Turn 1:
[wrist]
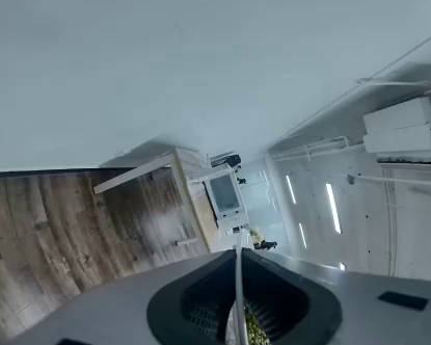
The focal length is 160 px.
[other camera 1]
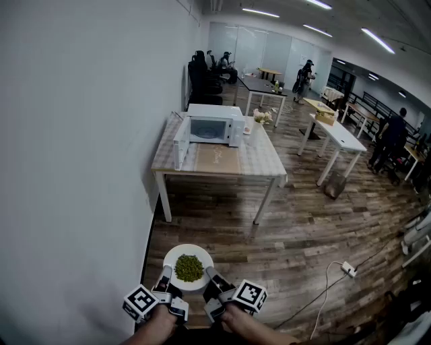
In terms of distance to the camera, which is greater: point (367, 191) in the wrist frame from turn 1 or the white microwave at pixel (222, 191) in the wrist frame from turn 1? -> point (367, 191) in the wrist frame from turn 1
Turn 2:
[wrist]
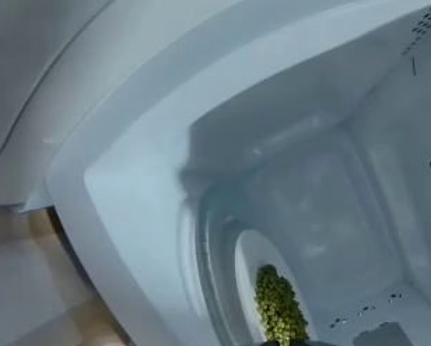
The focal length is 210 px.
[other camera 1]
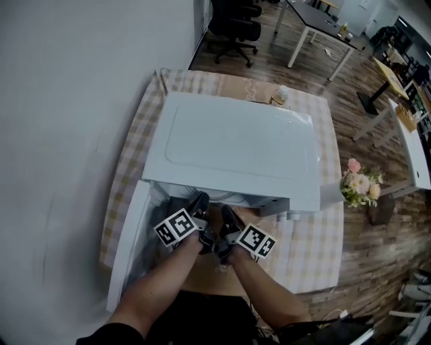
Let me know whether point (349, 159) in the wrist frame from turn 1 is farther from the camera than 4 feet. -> Yes
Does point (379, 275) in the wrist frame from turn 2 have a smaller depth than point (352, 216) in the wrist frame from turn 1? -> Yes
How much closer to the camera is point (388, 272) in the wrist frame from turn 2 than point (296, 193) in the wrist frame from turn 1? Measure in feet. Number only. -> 16.6
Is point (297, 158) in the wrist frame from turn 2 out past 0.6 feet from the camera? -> Yes
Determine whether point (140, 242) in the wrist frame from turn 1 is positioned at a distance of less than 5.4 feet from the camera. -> Yes
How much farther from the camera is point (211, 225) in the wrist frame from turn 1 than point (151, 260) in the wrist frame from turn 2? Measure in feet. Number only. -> 3.1
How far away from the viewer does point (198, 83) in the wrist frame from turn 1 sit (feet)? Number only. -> 1.6
